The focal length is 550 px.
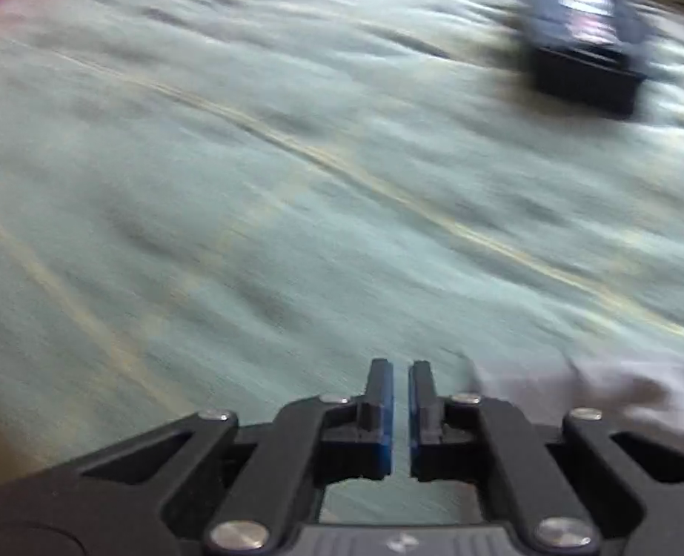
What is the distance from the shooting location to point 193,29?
16.03 inches

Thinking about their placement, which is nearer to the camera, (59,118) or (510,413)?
(510,413)

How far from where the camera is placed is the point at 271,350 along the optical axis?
21.6cm

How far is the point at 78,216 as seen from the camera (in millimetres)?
272

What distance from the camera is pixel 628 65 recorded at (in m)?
0.291

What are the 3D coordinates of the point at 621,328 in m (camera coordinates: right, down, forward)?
(0.115, 0.022, 0.209)

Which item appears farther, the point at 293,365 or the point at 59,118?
the point at 59,118

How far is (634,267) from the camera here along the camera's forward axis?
9.02 inches

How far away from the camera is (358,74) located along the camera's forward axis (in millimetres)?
340

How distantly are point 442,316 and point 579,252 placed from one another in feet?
0.247

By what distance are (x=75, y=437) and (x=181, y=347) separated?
0.059 m

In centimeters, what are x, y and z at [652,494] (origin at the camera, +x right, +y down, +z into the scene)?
(4.0, 3.0, 6.1)

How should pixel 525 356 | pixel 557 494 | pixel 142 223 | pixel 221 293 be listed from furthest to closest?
1. pixel 142 223
2. pixel 221 293
3. pixel 525 356
4. pixel 557 494

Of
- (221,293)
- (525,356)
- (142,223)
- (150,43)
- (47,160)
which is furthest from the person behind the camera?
(150,43)

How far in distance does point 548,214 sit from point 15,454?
0.875ft

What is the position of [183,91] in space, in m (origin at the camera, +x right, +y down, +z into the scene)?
(-0.107, -0.121, 0.341)

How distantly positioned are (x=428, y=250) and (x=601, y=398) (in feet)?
0.329

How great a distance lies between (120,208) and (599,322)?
0.780 feet

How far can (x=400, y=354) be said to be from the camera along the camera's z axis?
211 mm

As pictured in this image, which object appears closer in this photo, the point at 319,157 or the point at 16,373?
the point at 16,373

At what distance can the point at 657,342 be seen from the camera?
203mm

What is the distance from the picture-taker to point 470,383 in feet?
0.657

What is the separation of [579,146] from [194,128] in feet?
0.735
